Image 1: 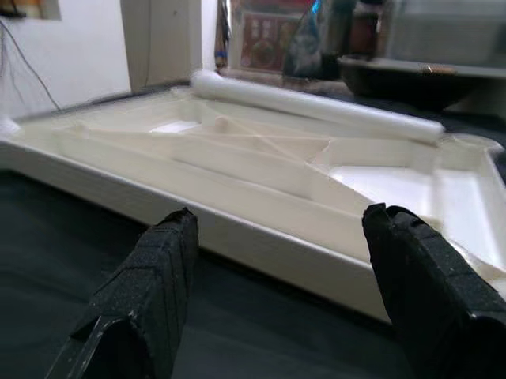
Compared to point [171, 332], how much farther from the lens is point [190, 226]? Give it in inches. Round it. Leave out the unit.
1
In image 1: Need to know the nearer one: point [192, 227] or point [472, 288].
point [472, 288]
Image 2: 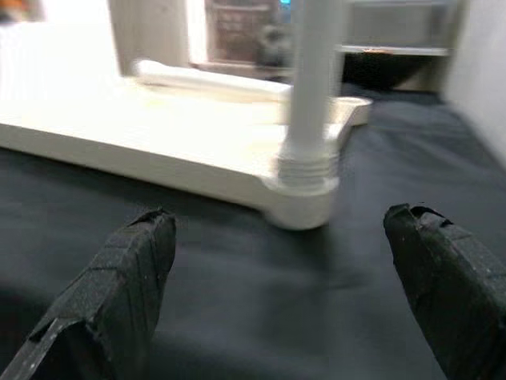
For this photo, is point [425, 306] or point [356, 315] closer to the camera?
point [425, 306]
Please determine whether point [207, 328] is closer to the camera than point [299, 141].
Yes.
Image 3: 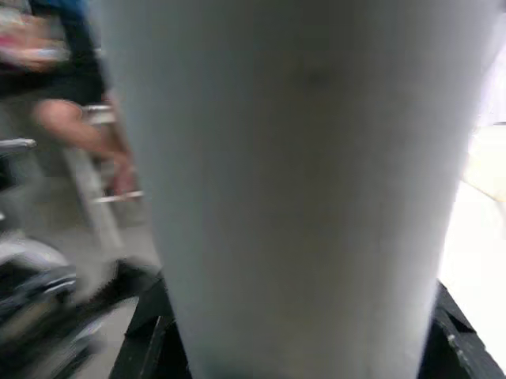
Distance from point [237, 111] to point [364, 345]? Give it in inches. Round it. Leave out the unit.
2
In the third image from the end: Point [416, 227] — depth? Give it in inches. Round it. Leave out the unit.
3
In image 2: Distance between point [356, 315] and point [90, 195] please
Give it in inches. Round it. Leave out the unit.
10
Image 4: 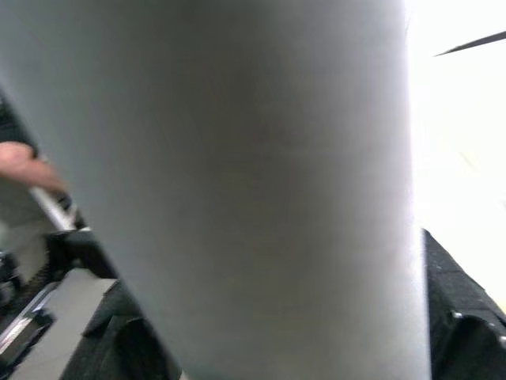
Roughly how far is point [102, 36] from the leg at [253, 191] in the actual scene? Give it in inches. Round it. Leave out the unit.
1
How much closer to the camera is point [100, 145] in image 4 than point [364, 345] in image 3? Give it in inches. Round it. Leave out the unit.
1
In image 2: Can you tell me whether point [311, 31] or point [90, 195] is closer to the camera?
point [311, 31]
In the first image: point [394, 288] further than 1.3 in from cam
Yes.
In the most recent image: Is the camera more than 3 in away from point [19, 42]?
No.
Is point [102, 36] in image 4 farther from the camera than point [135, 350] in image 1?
No.
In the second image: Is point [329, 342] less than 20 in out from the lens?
Yes.
